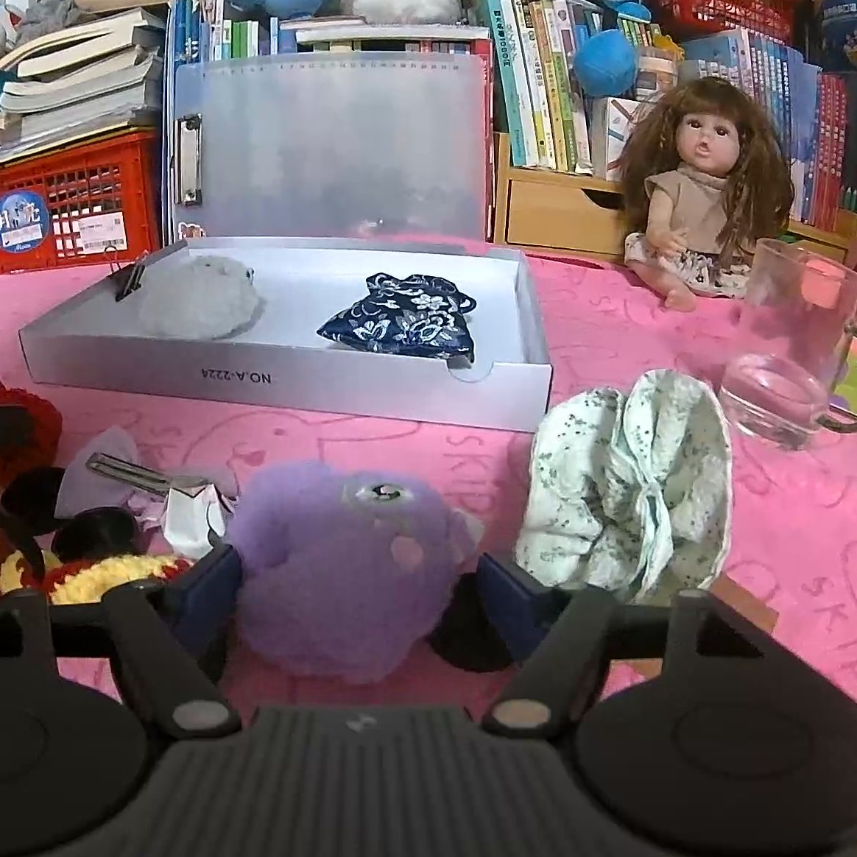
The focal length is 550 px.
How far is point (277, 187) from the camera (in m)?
0.527
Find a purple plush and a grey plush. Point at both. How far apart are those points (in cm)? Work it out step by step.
Purple plush: pixel (348, 568), depth: about 12.1 cm
Grey plush: pixel (201, 300), depth: about 32.3 cm
Gap across the image: about 14.6 cm
Depth gap = 32.3 - 12.1 = 20.2 cm
Distance = sqrt(gap across the image^2 + depth gap^2) = sqrt(14.6^2 + 20.2^2) = 24.9 cm
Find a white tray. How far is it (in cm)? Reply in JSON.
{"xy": [289, 384], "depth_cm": 26.1}
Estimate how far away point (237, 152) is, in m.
0.507
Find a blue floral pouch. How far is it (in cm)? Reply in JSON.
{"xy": [400, 318], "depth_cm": 28.5}
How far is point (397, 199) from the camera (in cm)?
52.7
